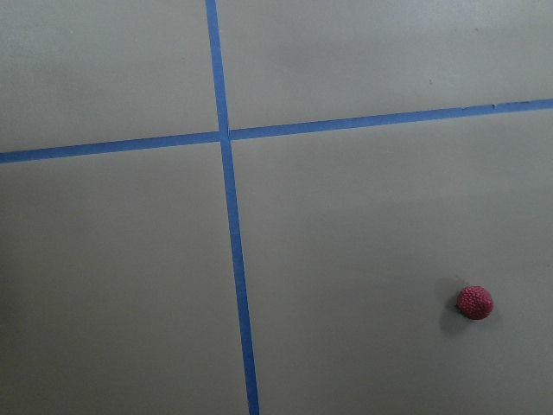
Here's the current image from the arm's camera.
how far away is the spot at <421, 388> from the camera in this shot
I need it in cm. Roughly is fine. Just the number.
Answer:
38
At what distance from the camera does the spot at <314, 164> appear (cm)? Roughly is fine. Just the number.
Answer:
38
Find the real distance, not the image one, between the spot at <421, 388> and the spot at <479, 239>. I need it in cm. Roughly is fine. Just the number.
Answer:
15
